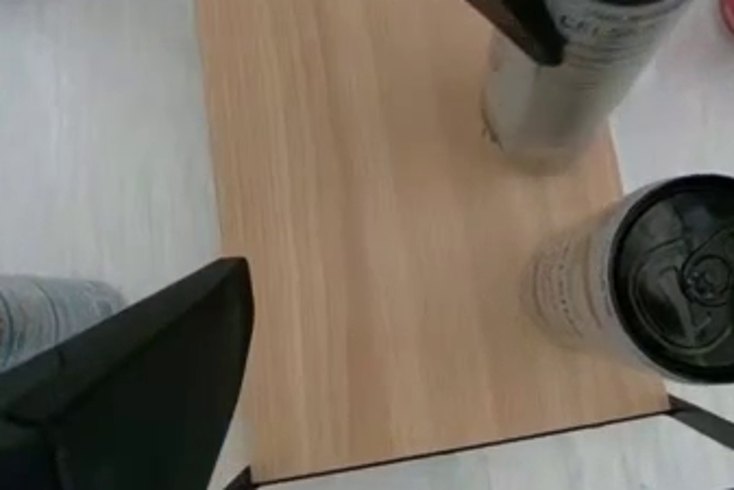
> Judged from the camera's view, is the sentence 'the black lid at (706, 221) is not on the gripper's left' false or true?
True
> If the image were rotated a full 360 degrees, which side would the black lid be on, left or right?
Right
